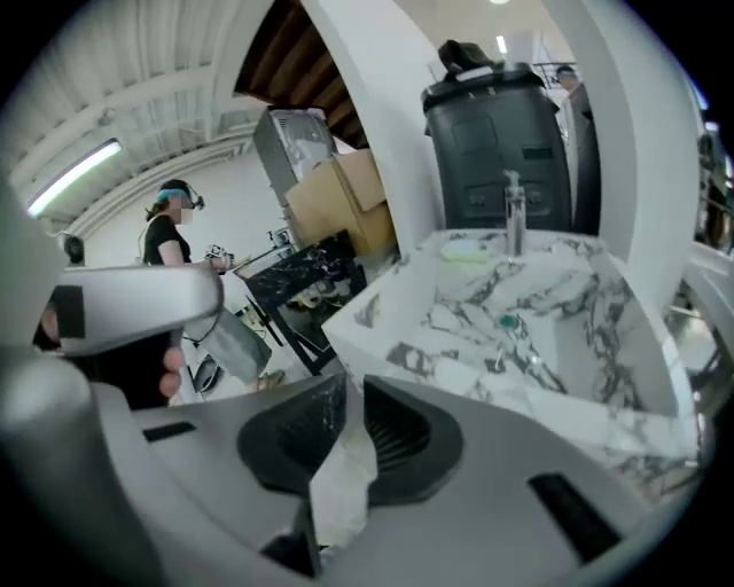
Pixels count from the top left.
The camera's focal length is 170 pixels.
**Question:** What's the camera's distance to the spot at pixel (313, 303)? No need to be exact.
**Answer:** The distance from the camera to the spot at pixel (313, 303) is 1271 mm.

**Question:** What's the camera's distance to the counter @ (459, 334)? No need to be exact.
**Answer:** The distance from the camera to the counter @ (459, 334) is 356 mm.

**Question:** What's the camera's distance to the spot at pixel (328, 209)? No need to be exact.
**Answer:** The distance from the camera to the spot at pixel (328, 209) is 780 mm.

**Question:** What's the camera's distance to the spot at pixel (247, 155)? No need to be exact.
**Answer:** The distance from the camera to the spot at pixel (247, 155) is 2063 mm.

**Question:** What's the camera's distance to the spot at pixel (229, 221)? No need to be exact.
**Answer:** The distance from the camera to the spot at pixel (229, 221) is 2184 mm.

**Question:** What's the camera's distance to the spot at pixel (389, 303)? No need to be exact.
**Answer:** The distance from the camera to the spot at pixel (389, 303) is 314 mm.

